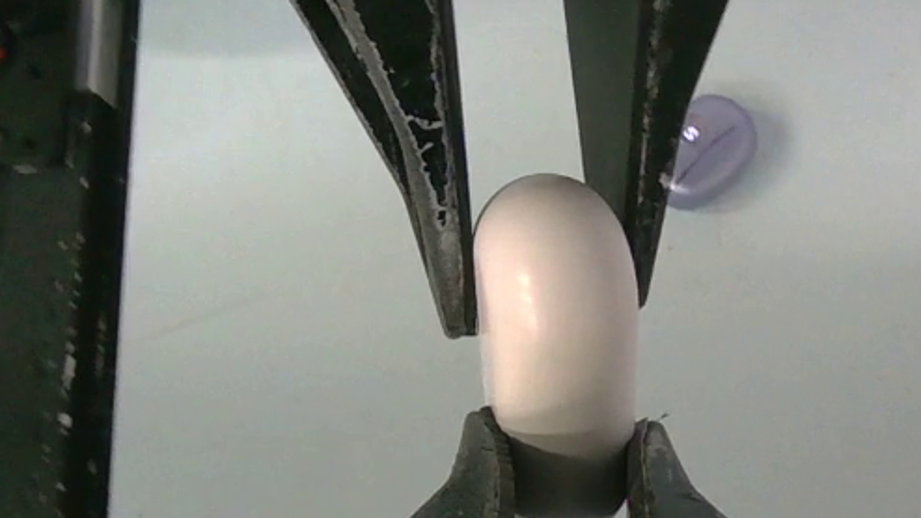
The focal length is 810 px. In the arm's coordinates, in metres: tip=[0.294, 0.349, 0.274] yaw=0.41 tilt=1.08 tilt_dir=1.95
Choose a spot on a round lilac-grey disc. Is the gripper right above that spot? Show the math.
Round lilac-grey disc: pixel (716, 153)
Going straight down, the gripper lands at: (549, 479)
Gap right in the image ≈ 0.082 m
Gap up in the image ≈ 0.163 m
Image right, in the arm's axes = (cos(yaw), sin(yaw)) = (cos(0.41), sin(0.41)) = (0.917, 0.399)
Image up, in the arm's axes = (-sin(yaw), cos(yaw)) = (-0.399, 0.917)
Move = gap right * image right + gap up * image up = 0.082 * (0.917, 0.399) + 0.163 * (-0.399, 0.917) = (0.010, 0.182) m
Goal = tip + move = (0.294, 0.349) + (0.010, 0.182) = (0.304, 0.531) m
Length of the move = sqrt(0.010^2 + 0.182^2) = 0.182 m
Lined up (within 0.02 m)? 0.182 >= 0.02, so no
